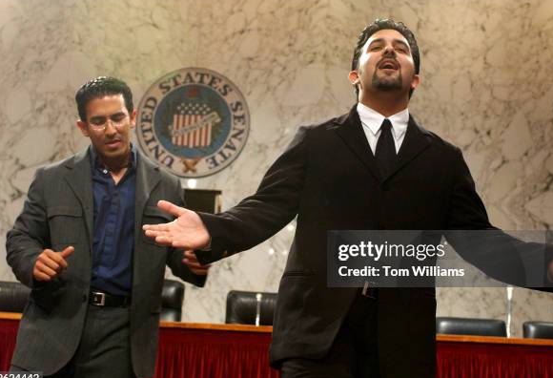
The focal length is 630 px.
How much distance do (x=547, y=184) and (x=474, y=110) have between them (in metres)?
0.96

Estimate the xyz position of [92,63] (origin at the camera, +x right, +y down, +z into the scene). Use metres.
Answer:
(-1.82, -1.25, 6.21)

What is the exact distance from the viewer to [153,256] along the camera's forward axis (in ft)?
7.67

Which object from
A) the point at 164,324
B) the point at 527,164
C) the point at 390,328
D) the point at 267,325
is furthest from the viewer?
the point at 527,164

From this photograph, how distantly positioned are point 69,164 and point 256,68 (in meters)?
3.92

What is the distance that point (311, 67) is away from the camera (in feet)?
20.0

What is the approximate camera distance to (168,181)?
2513mm

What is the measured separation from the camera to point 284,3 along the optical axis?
621 centimetres

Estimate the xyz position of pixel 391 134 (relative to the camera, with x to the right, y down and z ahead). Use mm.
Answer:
(339, -162, 1848)

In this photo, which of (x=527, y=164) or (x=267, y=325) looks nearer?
(x=267, y=325)

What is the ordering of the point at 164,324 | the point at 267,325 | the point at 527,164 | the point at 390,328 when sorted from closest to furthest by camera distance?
the point at 390,328
the point at 164,324
the point at 267,325
the point at 527,164

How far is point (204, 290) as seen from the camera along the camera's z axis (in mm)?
5880

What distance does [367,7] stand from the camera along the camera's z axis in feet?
20.2

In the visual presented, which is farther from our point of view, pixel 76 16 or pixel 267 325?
pixel 76 16

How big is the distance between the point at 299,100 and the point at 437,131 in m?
1.34

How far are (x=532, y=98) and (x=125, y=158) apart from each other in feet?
15.2

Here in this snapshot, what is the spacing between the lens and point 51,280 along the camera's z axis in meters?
2.20

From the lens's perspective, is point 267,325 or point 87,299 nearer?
point 87,299

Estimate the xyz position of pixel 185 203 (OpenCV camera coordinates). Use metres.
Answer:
(-0.39, 0.06, 2.65)

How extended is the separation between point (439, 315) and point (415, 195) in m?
4.34

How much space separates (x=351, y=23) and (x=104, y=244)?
4.45m

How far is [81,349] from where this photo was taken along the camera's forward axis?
2.18 m

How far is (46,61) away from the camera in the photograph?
20.5ft
